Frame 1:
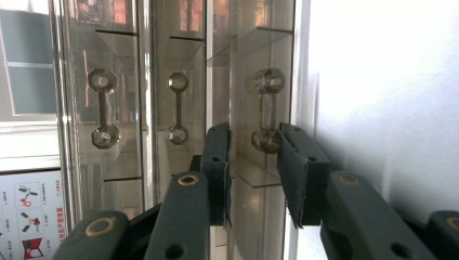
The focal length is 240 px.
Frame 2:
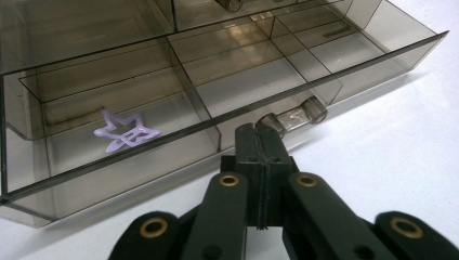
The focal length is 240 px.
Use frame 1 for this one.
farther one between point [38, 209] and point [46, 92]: point [46, 92]
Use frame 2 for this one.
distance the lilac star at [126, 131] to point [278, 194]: 0.084 m
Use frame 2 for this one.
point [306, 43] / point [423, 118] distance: 0.089 m
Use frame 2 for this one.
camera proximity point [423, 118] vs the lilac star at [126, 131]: the lilac star at [126, 131]
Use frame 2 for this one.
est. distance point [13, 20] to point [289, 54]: 0.143 m
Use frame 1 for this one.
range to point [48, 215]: 1.186 m
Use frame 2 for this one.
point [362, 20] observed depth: 0.182 m
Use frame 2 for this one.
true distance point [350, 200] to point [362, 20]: 0.145 m
